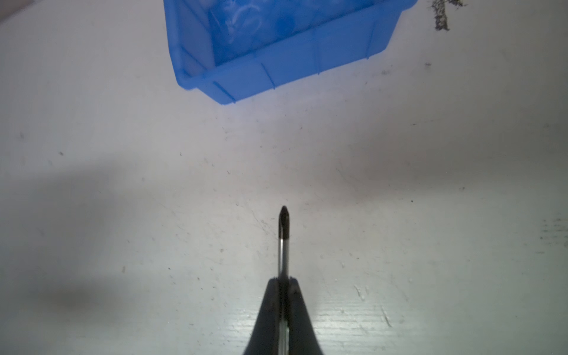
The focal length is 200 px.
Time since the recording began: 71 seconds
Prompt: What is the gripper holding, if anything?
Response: a screwdriver

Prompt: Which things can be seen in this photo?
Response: A blue plastic bin, a screwdriver, dark gripper fingers and a pale, marked work surface are in view.

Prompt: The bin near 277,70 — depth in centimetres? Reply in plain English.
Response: The bin near 277,70 sits about 18.7 centimetres away.

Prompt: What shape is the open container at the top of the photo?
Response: It looks rectangular, with sides that slope inward towards the base.

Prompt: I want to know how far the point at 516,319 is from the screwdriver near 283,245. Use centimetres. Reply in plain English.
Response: Best guess: 20.3 centimetres.

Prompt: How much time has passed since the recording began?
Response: 71 seconds have passed since the recording began.

